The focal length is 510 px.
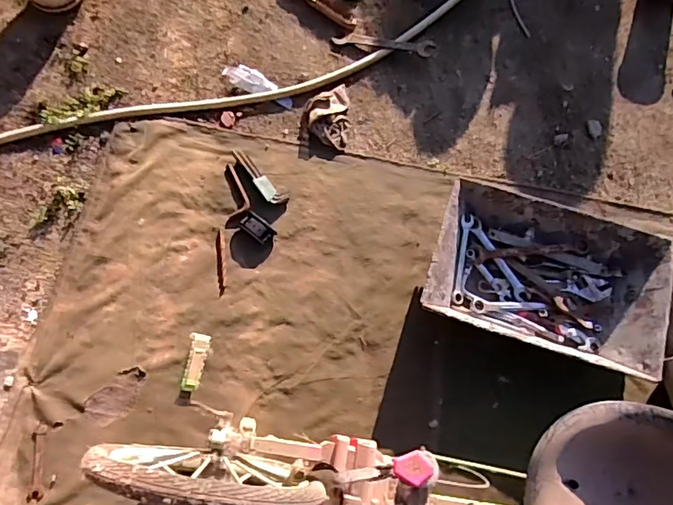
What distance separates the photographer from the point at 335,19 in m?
1.31

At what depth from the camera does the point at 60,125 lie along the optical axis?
118.7 cm

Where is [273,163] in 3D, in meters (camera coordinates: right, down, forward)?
(-0.148, -0.207, 1.193)

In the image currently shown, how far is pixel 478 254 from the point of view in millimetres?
1106

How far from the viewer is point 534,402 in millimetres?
1011

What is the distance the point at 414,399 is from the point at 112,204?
0.78m

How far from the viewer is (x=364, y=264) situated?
1.13m

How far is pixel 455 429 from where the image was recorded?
3.381 feet

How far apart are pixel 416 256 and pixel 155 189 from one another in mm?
605

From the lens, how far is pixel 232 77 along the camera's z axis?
1.25 meters

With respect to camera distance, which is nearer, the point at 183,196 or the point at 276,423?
the point at 276,423

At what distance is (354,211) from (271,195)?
0.624 ft

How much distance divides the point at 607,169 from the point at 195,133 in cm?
99.8

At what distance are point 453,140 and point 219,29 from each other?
65.4 centimetres

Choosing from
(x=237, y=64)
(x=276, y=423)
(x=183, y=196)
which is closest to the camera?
(x=276, y=423)

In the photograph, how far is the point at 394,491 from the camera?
83.0cm

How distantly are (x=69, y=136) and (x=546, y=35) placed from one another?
1218mm

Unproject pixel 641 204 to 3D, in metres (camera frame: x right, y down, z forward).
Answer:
(0.728, -0.114, 1.222)

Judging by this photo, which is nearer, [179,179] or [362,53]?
[179,179]

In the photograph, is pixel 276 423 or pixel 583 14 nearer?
pixel 276 423

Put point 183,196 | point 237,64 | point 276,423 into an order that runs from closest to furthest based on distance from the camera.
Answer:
point 276,423 < point 183,196 < point 237,64

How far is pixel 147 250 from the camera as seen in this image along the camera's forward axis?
1.11 m

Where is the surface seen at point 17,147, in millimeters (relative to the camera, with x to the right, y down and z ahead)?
(-726, -239, 1165)
